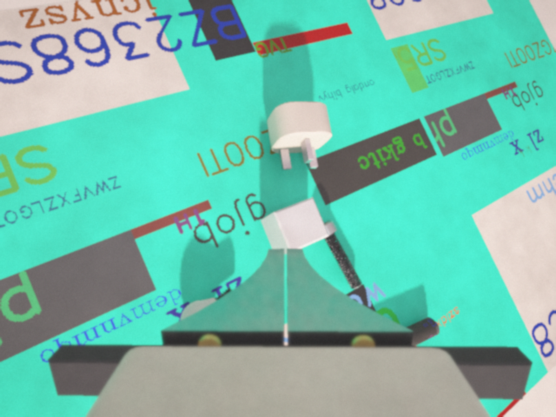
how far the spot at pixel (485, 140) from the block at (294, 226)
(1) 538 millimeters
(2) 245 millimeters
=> 2
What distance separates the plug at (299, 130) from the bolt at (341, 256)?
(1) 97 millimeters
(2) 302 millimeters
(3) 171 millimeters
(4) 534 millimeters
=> 1
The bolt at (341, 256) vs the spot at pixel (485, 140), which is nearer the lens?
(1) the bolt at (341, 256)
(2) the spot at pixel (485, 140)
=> 1
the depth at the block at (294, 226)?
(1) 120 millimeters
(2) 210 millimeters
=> 2
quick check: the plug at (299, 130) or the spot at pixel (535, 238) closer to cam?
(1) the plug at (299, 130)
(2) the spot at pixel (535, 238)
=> 1
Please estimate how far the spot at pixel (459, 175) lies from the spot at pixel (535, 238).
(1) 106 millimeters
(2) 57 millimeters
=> 1
